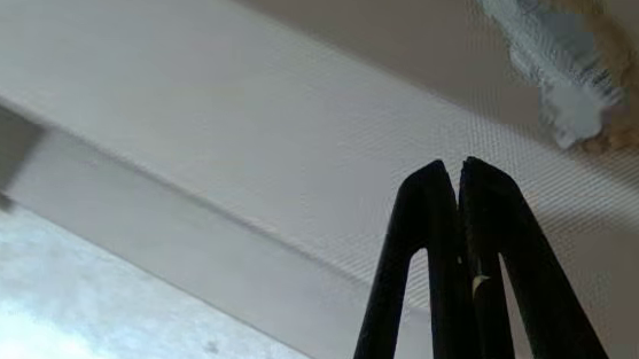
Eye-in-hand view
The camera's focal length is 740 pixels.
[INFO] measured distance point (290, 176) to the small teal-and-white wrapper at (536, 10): 11.0cm
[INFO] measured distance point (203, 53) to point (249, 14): 2.3cm
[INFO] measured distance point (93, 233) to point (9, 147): 10.4cm
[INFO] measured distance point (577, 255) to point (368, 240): 7.2cm
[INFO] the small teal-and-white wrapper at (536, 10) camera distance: 26.9cm
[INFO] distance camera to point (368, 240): 24.6cm
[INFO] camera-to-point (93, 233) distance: 69.8cm
